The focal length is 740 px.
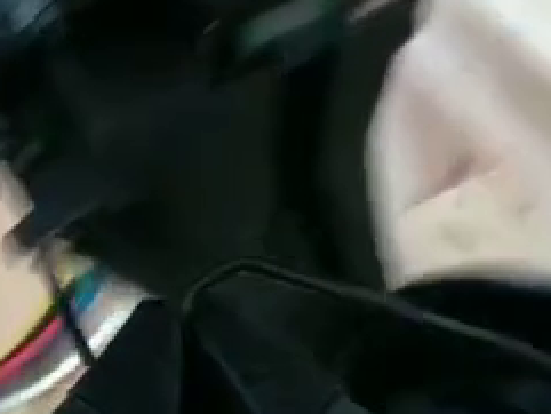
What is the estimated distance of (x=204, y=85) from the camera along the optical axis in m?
0.12

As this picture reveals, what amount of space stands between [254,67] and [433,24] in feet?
0.84

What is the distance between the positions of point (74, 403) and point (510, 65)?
304 millimetres

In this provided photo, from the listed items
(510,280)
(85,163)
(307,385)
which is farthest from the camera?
(510,280)

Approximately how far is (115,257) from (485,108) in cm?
22.9

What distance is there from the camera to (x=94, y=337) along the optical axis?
31.5cm

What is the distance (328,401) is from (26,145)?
67mm

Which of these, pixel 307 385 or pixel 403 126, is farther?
pixel 403 126

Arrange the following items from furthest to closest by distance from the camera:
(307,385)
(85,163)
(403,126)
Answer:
1. (403,126)
2. (85,163)
3. (307,385)

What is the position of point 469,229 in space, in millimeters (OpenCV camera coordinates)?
(70, 9, 301)

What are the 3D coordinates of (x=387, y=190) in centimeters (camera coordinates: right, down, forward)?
(4.3, -0.6, 32.1)

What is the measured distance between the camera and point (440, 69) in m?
0.35

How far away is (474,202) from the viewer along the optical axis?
30.7cm

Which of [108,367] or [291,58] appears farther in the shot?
[291,58]

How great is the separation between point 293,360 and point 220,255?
4.7cm

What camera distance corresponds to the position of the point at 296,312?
0.436ft

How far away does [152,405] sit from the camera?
71mm

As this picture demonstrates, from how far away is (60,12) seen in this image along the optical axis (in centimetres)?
10.6

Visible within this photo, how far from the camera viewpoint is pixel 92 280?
32.4 centimetres

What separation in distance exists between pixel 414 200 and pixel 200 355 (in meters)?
0.24

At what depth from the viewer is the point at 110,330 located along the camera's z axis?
0.32 m

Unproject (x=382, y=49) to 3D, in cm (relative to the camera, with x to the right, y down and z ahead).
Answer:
(1.9, -2.9, 14.5)

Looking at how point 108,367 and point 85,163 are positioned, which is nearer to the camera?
point 108,367
